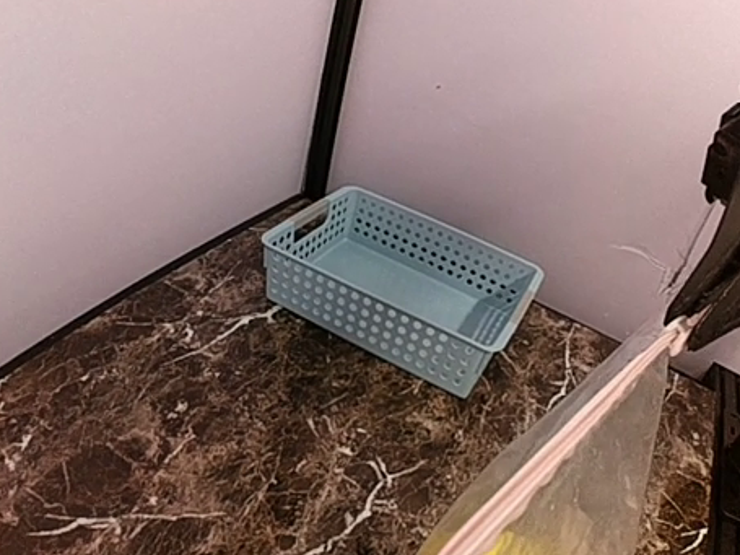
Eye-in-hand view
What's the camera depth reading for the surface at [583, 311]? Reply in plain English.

The camera is separated from the surface at [583, 311] by 0.827 meters.

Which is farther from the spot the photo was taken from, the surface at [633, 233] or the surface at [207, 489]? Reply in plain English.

Given the surface at [633, 233] and the surface at [207, 489], the farther one from the lens is the surface at [633, 233].

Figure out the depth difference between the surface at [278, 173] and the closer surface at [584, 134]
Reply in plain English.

Relative to the camera, the surface at [278, 173] is deeper than the surface at [584, 134] by 0.159 meters.

